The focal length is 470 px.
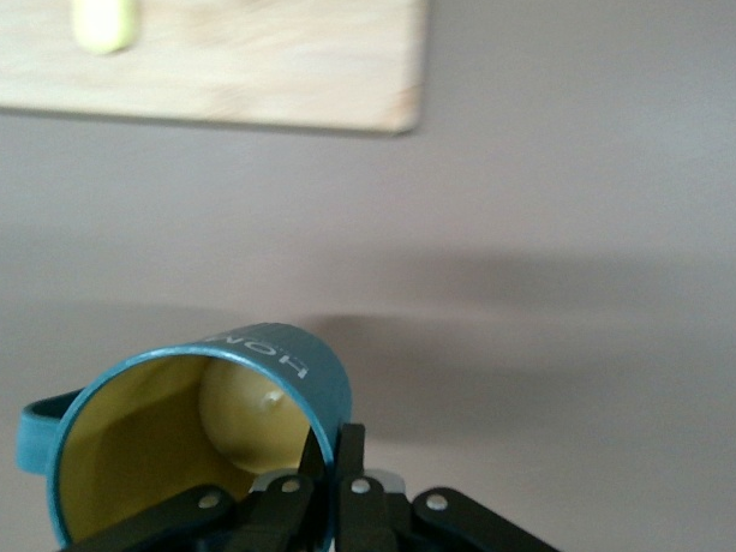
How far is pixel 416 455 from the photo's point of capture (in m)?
0.293

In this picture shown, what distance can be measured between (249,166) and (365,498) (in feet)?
0.675

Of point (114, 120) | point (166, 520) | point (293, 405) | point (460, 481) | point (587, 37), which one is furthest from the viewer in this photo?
point (460, 481)

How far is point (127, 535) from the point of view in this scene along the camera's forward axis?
9.7cm

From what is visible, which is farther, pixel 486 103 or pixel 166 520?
pixel 486 103

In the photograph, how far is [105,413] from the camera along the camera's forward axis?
0.155 metres

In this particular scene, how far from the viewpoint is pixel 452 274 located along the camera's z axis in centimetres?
27.2

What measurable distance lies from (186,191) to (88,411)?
0.157 meters

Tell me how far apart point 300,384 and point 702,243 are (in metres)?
0.249

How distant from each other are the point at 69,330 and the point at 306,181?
0.584 ft

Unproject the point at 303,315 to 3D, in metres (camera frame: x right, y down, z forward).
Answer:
(-0.039, 0.024, 0.281)

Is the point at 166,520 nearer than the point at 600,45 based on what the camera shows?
Yes

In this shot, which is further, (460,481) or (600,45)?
(460,481)

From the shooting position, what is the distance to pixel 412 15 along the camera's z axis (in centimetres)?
23.7

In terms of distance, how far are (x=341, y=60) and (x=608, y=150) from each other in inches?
6.03

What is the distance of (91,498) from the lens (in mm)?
149

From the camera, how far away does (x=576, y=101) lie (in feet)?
0.826

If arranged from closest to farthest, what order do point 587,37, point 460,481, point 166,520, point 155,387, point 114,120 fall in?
point 166,520, point 155,387, point 587,37, point 114,120, point 460,481

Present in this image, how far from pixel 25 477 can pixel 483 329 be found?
31.8 centimetres

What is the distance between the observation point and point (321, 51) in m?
0.242

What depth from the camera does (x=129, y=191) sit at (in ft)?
0.895

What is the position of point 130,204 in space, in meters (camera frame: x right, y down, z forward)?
(-0.140, -0.042, 0.274)

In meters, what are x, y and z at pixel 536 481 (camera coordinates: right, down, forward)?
(0.107, 0.131, 0.291)
